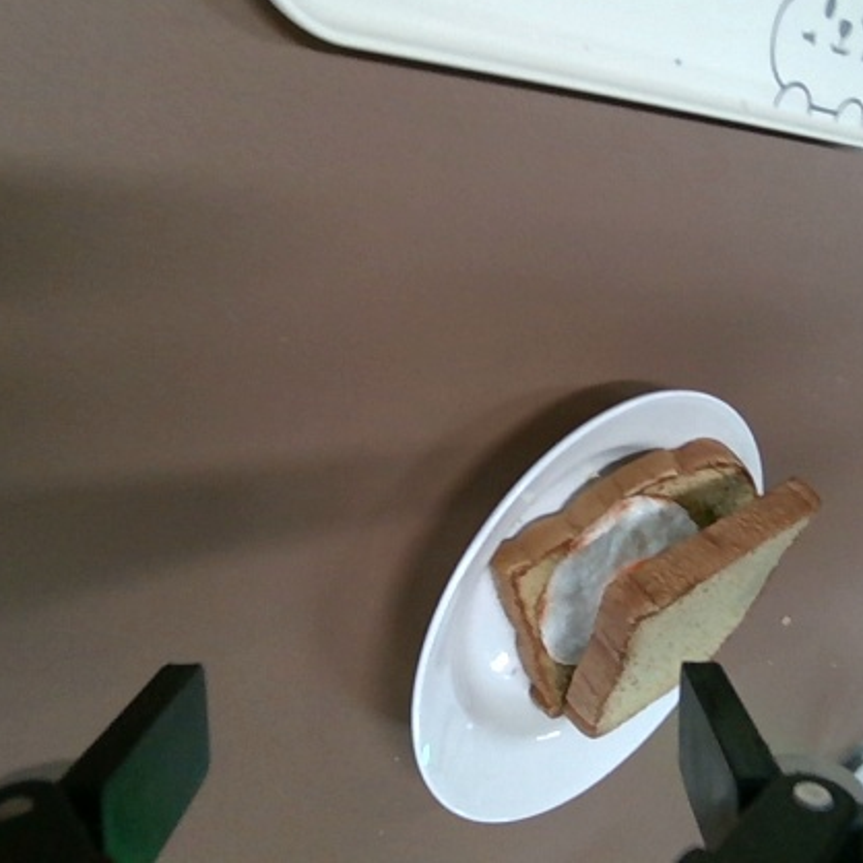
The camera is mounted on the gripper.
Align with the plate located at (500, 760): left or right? Right, no doubt.
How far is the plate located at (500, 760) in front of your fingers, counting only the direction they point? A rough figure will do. Around 20 centimeters forward.
